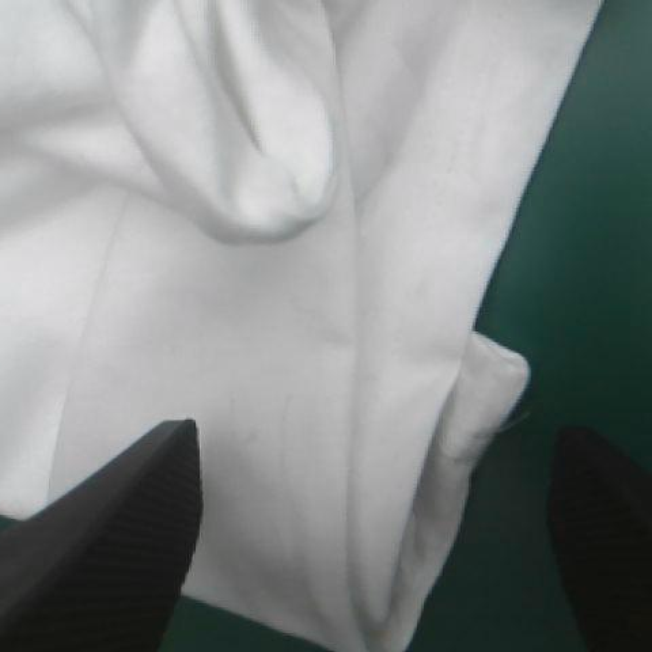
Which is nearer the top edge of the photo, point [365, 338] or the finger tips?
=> point [365, 338]
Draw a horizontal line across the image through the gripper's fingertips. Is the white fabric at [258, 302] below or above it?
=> above
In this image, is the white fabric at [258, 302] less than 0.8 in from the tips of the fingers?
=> no
